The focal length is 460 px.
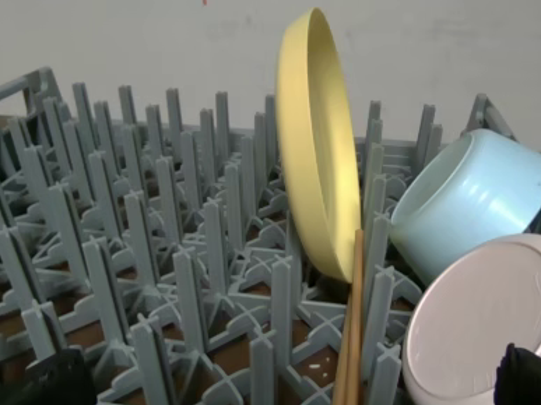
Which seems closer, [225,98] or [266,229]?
[266,229]

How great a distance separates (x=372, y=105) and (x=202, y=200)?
0.630 ft

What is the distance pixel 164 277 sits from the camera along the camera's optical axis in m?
0.334

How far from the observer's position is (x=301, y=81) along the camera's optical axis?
0.199 m

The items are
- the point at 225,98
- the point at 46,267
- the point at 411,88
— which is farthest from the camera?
the point at 411,88

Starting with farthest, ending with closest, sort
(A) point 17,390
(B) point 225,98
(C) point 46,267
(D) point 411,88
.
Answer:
(D) point 411,88, (B) point 225,98, (C) point 46,267, (A) point 17,390

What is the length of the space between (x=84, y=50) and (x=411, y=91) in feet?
1.416

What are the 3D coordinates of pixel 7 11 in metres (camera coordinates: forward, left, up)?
(0.608, 0.343, 0.249)

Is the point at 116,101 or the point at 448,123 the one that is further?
the point at 116,101

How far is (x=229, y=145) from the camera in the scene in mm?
518

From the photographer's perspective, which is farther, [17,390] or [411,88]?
[411,88]

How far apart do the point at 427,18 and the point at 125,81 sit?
396 mm

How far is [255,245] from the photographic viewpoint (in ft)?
1.241

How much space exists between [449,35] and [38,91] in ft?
1.564

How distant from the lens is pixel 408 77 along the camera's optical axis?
1.835 feet

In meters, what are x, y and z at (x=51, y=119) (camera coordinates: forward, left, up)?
(0.503, 0.238, 0.090)

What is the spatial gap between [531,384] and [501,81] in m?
0.549

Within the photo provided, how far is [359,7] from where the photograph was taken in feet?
1.746

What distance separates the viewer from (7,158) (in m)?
0.467

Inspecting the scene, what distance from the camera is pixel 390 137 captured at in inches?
23.64

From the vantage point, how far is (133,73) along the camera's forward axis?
62.0cm

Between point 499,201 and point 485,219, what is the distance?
0.013 meters

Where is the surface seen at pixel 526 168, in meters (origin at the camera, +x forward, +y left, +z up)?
(0.262, -0.151, 0.020)
